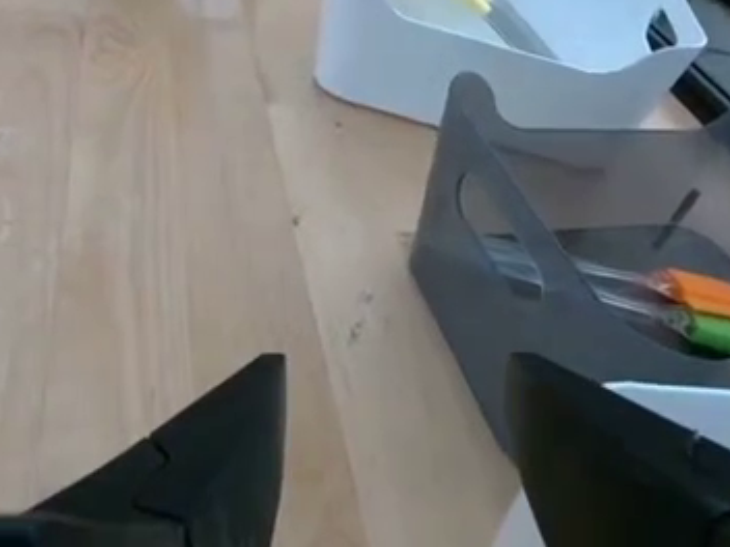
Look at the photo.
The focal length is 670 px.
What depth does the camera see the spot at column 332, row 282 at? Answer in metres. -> 0.272 m
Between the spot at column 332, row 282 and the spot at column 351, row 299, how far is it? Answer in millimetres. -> 11 mm
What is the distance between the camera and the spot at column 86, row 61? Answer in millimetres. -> 339 mm
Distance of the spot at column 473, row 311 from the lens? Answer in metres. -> 0.245 m
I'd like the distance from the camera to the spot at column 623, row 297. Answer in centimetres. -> 30.5 cm
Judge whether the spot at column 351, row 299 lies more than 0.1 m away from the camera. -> yep
